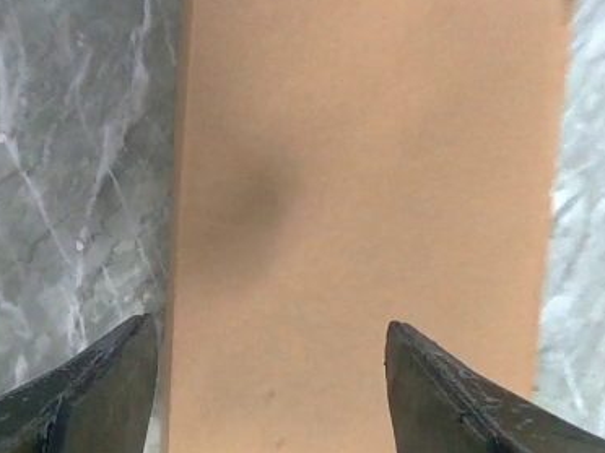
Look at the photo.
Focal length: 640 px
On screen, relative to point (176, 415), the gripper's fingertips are higher.
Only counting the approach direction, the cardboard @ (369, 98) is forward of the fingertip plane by 8.9 centimetres.
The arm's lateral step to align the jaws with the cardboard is 2.8 centimetres right.
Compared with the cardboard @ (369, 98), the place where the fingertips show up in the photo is lower.
